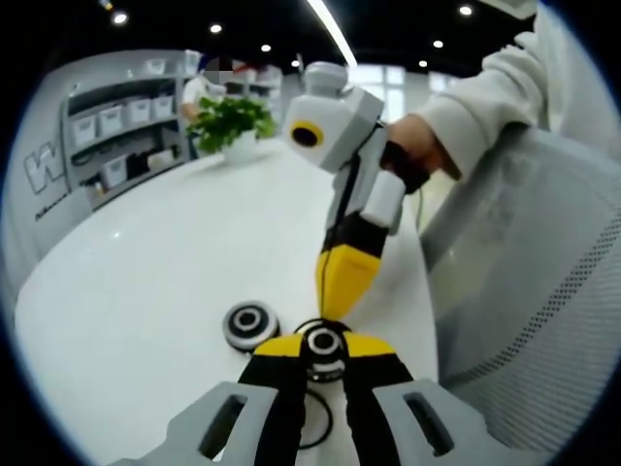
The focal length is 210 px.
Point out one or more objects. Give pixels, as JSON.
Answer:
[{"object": "thin black rubber ring", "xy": [325, 433]}]

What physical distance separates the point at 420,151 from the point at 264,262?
19.5 centimetres

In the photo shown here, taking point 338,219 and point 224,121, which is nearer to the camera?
point 338,219

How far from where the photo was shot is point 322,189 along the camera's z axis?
0.42m

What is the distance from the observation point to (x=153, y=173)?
1649mm

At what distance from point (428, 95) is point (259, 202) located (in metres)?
5.24

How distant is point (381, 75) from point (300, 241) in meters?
5.30

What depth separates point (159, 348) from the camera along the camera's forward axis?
122 mm

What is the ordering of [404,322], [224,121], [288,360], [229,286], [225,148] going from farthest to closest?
[225,148] → [224,121] → [229,286] → [404,322] → [288,360]

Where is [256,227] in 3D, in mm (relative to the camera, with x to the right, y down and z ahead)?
(-89, -16, 293)

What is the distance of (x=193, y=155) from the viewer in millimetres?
1809

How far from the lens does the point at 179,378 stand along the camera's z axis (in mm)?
103

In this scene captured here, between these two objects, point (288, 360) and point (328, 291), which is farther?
point (328, 291)

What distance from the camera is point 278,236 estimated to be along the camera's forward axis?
0.887 feet

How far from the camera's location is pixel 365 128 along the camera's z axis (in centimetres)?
13.1

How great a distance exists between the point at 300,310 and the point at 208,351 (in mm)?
87

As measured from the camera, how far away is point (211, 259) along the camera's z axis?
0.23 m

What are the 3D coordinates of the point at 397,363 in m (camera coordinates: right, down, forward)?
(0.033, 0.052, 0.069)
